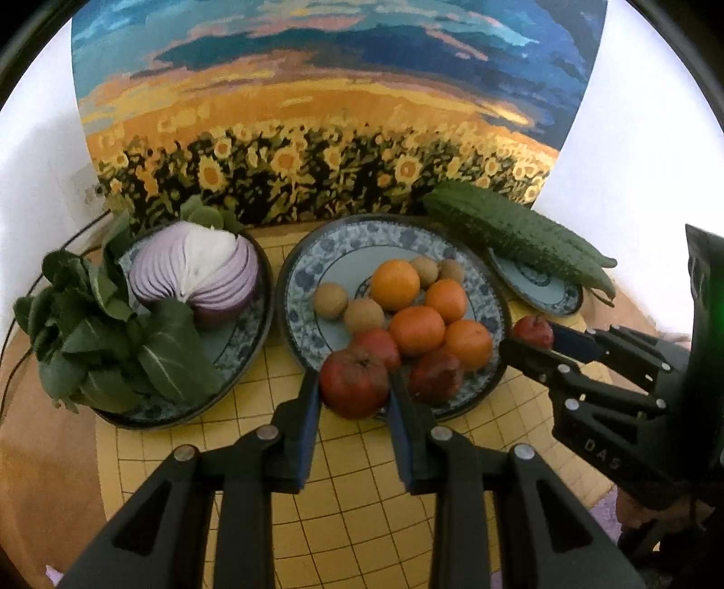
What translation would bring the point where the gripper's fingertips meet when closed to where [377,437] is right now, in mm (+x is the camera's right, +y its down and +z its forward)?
(17, 41, 22)

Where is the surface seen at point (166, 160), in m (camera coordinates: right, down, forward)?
(-0.140, -0.114, 0.155)

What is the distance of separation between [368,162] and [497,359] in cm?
18.9

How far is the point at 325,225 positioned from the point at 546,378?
0.188m

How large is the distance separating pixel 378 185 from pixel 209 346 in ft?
0.643

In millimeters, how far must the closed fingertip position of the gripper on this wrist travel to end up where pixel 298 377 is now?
49

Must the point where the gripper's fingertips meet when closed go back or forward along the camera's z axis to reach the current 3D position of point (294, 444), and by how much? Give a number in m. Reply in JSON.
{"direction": "back", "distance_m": 0.056}

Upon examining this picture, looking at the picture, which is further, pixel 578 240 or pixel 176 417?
pixel 578 240

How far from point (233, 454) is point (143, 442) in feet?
0.403

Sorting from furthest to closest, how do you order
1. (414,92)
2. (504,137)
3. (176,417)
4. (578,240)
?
(578,240) > (504,137) > (414,92) > (176,417)

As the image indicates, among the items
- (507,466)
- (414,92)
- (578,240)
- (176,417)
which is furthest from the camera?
(578,240)

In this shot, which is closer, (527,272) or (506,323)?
(506,323)

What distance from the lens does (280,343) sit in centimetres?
17.8

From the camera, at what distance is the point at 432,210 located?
217 mm

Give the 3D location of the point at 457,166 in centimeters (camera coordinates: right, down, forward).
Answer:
(10.7, -14.2, 23.6)

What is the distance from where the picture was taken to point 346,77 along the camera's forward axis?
0.482 ft

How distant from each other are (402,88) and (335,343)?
0.652 ft

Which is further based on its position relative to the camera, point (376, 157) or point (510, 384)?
point (376, 157)

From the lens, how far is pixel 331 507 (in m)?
0.127

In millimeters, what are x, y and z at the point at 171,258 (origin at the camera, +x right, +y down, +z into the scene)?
(-108, -31, 141)

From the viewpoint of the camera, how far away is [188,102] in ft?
0.415

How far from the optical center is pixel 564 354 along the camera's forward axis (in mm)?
142

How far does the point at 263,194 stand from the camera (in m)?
0.213

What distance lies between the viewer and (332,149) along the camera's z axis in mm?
196

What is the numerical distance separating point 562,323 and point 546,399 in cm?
9.4

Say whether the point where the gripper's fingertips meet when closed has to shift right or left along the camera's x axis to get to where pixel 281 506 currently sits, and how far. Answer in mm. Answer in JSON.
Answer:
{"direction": "left", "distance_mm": 38}

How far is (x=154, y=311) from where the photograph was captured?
12.7 cm
